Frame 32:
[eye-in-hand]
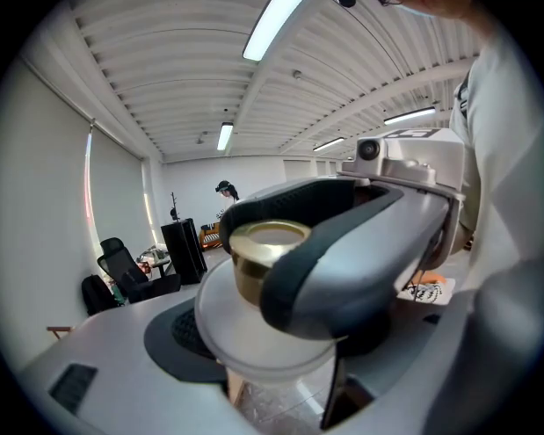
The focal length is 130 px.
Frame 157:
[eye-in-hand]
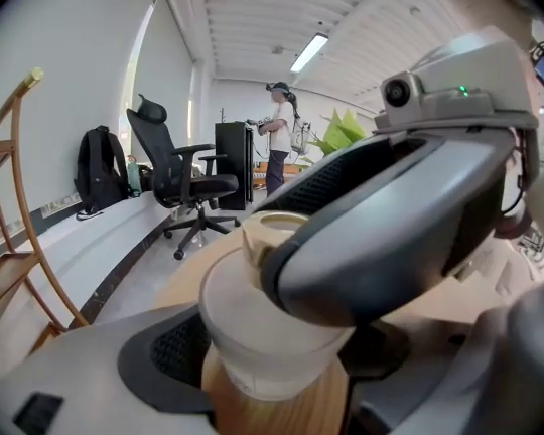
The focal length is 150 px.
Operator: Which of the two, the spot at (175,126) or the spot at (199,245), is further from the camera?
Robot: The spot at (175,126).
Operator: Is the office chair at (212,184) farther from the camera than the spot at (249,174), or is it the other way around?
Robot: The spot at (249,174).
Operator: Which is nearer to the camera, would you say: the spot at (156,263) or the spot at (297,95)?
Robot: The spot at (156,263).
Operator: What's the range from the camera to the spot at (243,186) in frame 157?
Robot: 1.91 m.
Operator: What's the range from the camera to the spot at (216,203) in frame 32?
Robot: 3.95 m.
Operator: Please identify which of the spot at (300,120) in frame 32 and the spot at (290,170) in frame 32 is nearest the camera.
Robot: The spot at (300,120) in frame 32.
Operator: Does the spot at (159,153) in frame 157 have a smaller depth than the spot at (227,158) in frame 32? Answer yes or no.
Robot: Yes.
